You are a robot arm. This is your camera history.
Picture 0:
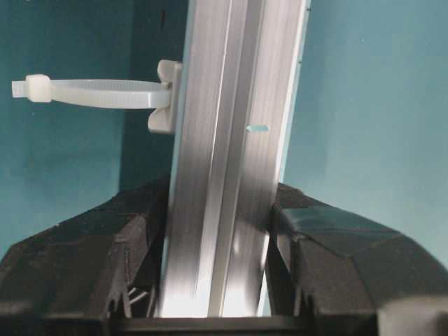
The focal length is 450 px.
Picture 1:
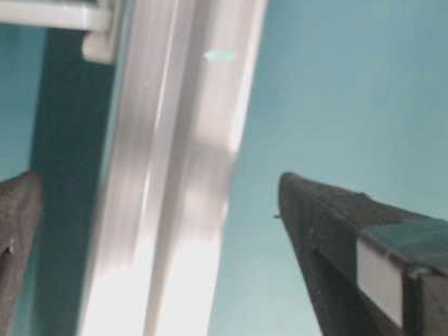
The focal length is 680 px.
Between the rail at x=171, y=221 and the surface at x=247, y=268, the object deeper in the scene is the surface at x=247, y=268.
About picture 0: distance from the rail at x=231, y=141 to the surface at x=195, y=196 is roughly 2 centimeters
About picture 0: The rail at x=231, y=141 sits 12 centimeters from the camera.
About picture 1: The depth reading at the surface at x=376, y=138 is 22 centimeters.
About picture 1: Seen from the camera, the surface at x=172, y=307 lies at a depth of 16 centimeters.
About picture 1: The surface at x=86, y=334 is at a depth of 16 centimeters.
